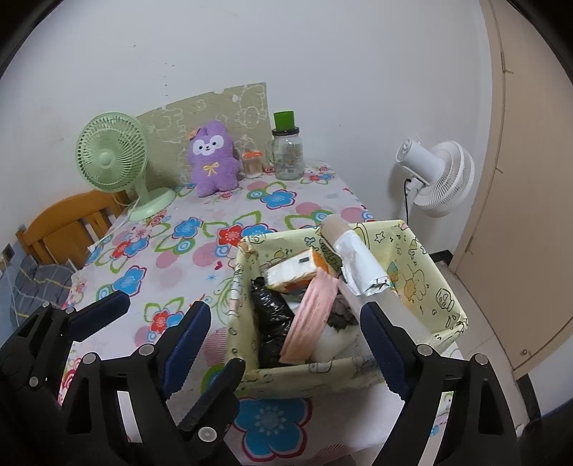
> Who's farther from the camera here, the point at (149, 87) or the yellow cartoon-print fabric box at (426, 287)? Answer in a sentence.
Checking the point at (149, 87) against the yellow cartoon-print fabric box at (426, 287), the farther from the camera turns out to be the point at (149, 87).
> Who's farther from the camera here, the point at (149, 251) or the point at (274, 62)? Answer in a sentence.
Checking the point at (149, 251) against the point at (274, 62), the farther from the camera turns out to be the point at (274, 62).
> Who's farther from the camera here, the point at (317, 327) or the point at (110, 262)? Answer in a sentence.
Checking the point at (317, 327) against the point at (110, 262), the farther from the camera turns out to be the point at (110, 262).
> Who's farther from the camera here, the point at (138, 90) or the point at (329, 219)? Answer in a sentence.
Checking the point at (138, 90) against the point at (329, 219), the farther from the camera turns out to be the point at (138, 90).
